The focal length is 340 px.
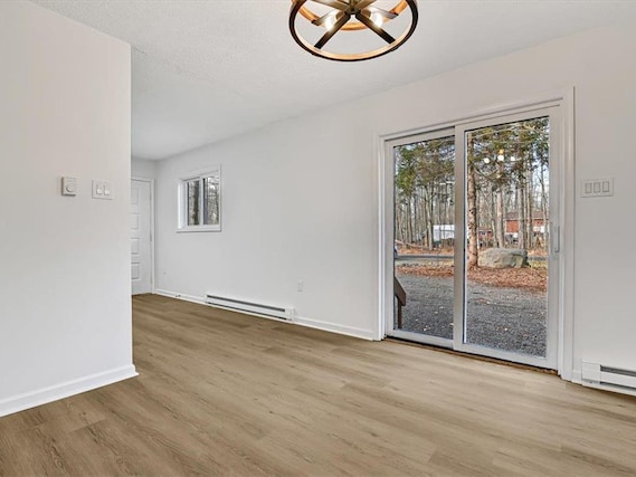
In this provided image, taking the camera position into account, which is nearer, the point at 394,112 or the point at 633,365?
the point at 633,365

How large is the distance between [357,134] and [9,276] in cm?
291

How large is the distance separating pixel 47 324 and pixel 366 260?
8.21 ft

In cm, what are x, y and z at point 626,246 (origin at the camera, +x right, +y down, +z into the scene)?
(199, 5, 218)

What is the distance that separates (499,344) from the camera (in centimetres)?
280

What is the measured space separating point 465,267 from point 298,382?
1.66 metres

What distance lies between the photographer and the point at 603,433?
1.73 meters

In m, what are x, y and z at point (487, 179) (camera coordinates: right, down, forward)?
(1.41, -0.49, 2.83)

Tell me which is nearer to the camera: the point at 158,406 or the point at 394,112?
the point at 158,406

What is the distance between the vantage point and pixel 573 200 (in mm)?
2354

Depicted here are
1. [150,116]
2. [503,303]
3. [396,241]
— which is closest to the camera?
[503,303]

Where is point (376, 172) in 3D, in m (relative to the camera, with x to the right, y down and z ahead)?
(0.57, -0.64, 3.33)

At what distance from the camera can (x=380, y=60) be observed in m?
2.71

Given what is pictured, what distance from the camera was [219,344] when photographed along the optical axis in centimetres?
324

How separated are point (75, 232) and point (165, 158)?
4.17m

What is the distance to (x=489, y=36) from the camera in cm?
237

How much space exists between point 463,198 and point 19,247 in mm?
3123

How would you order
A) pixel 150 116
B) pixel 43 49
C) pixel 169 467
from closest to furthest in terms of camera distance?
pixel 169 467 < pixel 43 49 < pixel 150 116

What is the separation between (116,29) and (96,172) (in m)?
0.97

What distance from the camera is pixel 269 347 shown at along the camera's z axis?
124 inches

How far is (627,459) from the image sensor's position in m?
1.53

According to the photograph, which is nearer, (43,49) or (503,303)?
(43,49)

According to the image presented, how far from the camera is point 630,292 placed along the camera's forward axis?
218 cm
